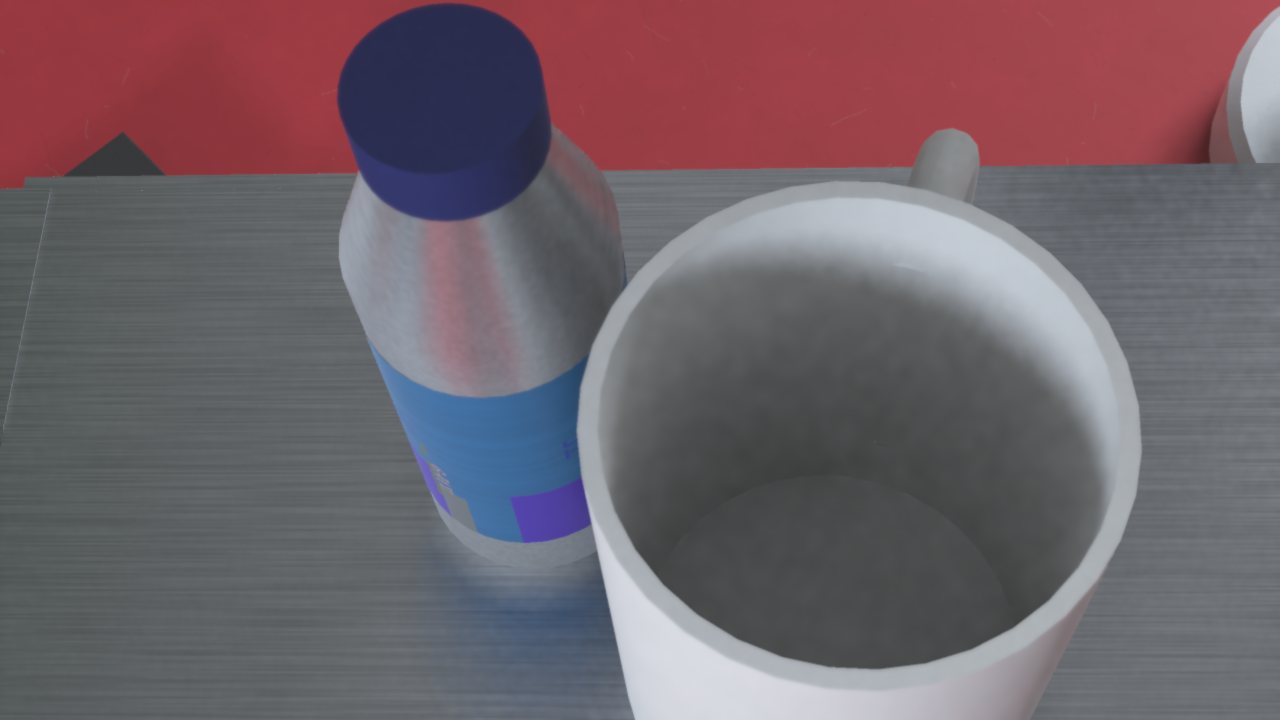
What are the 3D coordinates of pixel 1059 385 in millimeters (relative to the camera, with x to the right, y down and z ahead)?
(67, 4, 286)

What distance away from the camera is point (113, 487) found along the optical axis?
38.7cm

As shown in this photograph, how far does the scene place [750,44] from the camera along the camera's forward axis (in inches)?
27.59

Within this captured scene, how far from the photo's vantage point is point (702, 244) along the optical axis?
27.7 cm

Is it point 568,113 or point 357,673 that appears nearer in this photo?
point 357,673

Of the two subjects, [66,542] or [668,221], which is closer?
[66,542]

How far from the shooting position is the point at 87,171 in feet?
2.065

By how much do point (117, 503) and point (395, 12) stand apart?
1.224ft

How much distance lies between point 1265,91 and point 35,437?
0.443m

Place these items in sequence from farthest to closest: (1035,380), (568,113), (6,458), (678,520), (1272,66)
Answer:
(568,113) > (1272,66) > (6,458) > (678,520) > (1035,380)

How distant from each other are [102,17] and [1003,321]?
52.9cm

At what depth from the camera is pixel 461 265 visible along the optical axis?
27.5 cm

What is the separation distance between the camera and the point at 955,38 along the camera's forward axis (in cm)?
69.7

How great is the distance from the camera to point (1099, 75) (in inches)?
26.99

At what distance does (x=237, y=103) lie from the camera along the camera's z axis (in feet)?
2.301

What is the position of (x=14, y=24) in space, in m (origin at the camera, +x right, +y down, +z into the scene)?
(-0.251, -0.135, 0.725)

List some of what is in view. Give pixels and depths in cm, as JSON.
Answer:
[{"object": "mug", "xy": [854, 457], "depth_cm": 36.5}]

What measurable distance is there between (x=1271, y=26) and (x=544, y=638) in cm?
41.5
